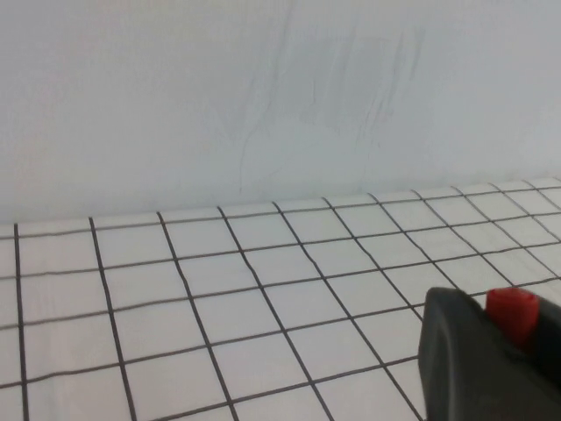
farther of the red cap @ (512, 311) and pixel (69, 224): pixel (69, 224)
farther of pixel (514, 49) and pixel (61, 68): pixel (514, 49)
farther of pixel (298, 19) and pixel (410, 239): pixel (410, 239)
